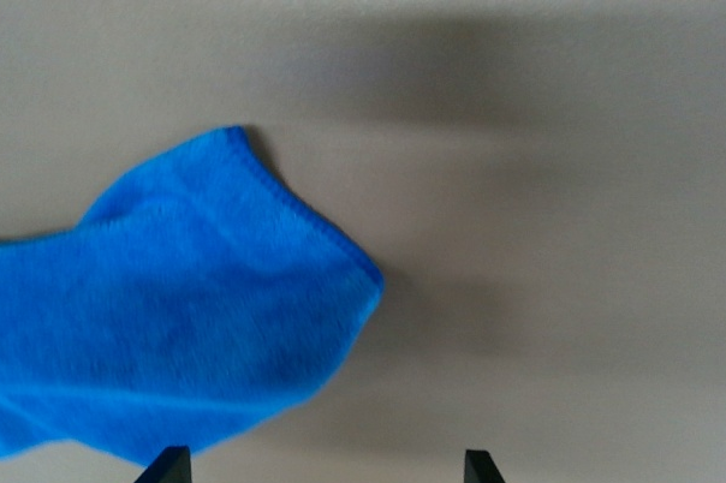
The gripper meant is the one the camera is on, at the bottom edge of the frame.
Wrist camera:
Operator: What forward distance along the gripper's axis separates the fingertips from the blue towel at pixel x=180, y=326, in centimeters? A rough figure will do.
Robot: 5
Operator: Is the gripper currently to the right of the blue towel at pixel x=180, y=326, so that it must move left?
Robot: yes
